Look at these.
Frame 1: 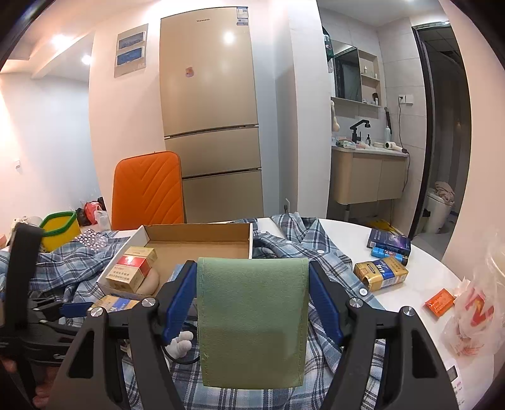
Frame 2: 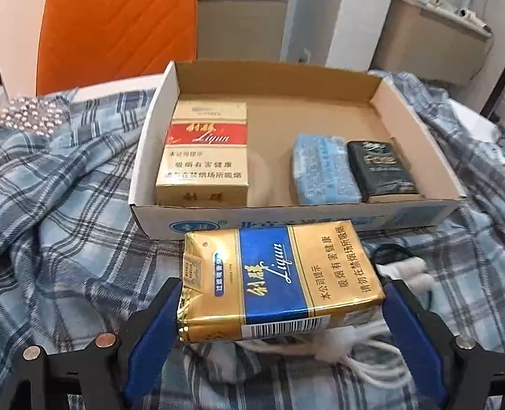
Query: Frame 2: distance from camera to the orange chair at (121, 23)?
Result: Around 42.4 centimetres
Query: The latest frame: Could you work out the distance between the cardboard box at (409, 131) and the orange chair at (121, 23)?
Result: Around 52.0 centimetres
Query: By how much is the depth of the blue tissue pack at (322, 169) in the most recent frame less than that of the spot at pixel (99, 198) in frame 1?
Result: 230.5 centimetres
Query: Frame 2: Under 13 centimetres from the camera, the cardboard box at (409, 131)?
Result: Nope
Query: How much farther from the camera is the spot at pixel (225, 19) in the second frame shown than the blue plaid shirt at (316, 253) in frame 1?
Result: 51.9 centimetres
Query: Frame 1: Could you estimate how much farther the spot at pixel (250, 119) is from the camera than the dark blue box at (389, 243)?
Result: Around 64.4 centimetres
